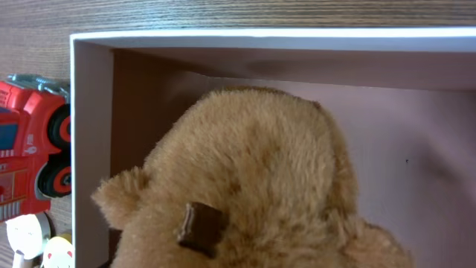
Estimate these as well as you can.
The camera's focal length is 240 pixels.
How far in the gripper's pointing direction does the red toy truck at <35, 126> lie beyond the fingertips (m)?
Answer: 0.075 m
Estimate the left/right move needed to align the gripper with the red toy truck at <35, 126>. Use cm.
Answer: Left 13.5 cm
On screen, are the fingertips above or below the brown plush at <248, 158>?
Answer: Below
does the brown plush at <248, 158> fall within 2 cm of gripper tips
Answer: No
